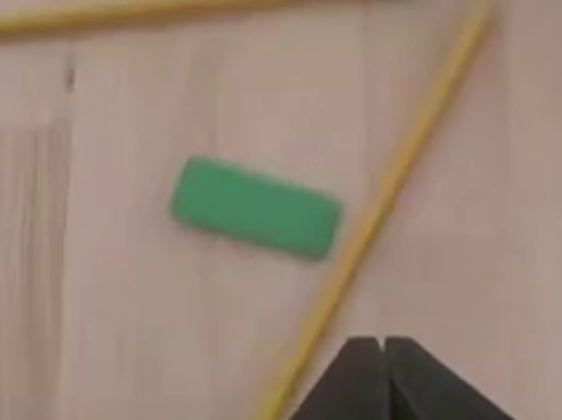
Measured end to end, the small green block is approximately 50 mm.
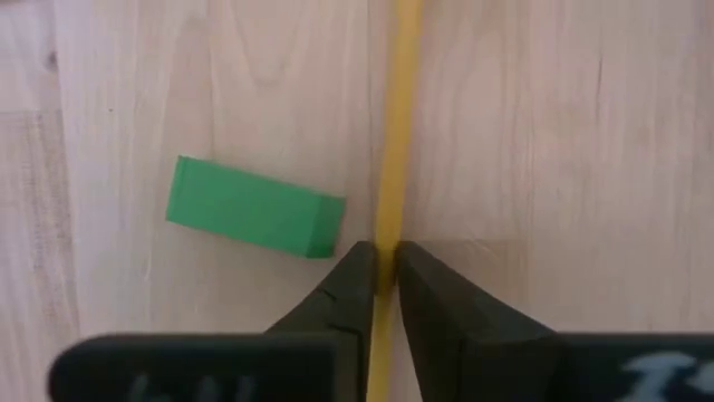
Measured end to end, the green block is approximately 48 mm.
